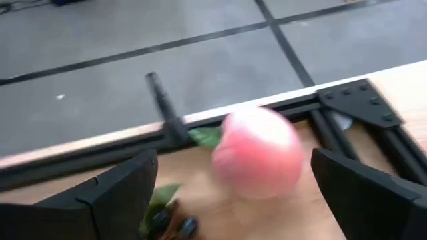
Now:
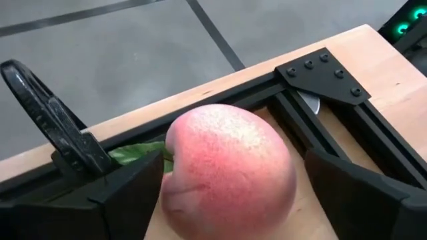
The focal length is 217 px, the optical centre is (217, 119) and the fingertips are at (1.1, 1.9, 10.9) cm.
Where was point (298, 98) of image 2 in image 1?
[330, 115]
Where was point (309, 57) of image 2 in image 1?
[349, 85]
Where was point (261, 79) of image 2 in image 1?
[303, 98]
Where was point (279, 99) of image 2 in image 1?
[313, 114]
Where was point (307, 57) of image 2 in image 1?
[346, 84]
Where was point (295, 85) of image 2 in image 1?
[330, 105]
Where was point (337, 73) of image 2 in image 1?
[372, 99]
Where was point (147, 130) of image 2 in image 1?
[215, 121]
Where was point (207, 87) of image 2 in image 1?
[262, 100]
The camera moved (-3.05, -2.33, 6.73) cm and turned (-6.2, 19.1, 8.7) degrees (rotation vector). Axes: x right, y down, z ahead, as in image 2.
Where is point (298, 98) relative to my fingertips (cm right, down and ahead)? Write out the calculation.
Match in image 1: (330, 115)
Lens distortion: small
Without the rotation = (330, 115) rotated by (6.2, -19.1, -8.7) degrees = (247, 83)
Parallax in x = 247 - 298 = -51 px
Pixels from centre = 247 - 217 = 30 px
Depth = (focal length × move right - pixels from centre × move ahead) / parallax = (217 × (-3.05) - 30 × 6.73) / (-51) = (-661.85 - 201.9) / (-51) = -863.75 / (-51) = 16.9 cm
Right of the camera = (x - centre x) × depth / focal length = (298 - 217) × 16.9 / 217 = 6.3 cm
Down from the camera = (y - centre y) × depth / focal length = (98 - 119) × 16.9 / 217 = -1.6 cm
Offset = (right, down, depth) - fingertips = (6.3, -1.6, 16.9) - (1.1, 1.9, 10.9) = (5.2, -3.5, 6.0) cm
Between the fingers? no
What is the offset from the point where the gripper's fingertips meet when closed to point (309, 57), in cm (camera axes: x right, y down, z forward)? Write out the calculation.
Match in image 1: (349, 85)
Lens distortion: small
Without the rotation = (349, 85) rotated by (6.2, -19.1, -8.7) degrees = (259, 54)
Parallax in x = 259 - 309 = -50 px
Pixels from centre = 259 - 217 = 42 px
Depth = (focal length × move right - pixels from centre × move ahead) / parallax = (217 × (-3.05) - 42 × 6.73) / (-50) = (-661.85 - 282.66) / (-50) = -944.51 / (-50) = 18.9 cm
Right of the camera = (x - centre x) × depth / focal length = (309 - 217) × 18.9 / 217 = 8.0 cm
Down from the camera = (y - centre y) × depth / focal length = (57 - 119) × 18.9 / 217 = -5.4 cm
Offset = (right, down, depth) - fingertips = (8.0, -5.4, 18.9) - (1.1, 1.9, 10.9) = (6.9, -7.3, 8.0) cm
Between the fingers? no
